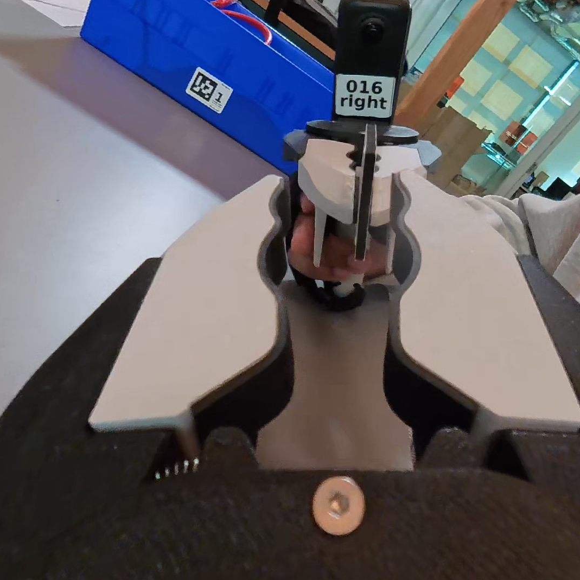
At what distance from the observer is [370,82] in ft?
0.854

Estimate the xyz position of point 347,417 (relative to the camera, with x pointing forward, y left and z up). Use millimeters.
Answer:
(248, -34, -64)

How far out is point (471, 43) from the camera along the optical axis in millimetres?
2410

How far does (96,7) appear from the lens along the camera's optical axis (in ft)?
1.311

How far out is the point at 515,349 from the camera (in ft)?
0.235

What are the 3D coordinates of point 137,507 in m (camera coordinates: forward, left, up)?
(0.058, 0.016, -0.023)

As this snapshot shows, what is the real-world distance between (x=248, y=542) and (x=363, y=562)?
0.012m

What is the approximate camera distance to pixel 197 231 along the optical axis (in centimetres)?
10.3

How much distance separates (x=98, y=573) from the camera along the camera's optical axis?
54 millimetres

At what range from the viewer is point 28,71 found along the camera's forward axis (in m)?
0.322

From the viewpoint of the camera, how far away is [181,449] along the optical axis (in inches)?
2.81

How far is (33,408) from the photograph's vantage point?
0.074 meters

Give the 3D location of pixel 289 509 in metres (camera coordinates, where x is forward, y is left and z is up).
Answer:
(0.056, -0.001, -0.024)
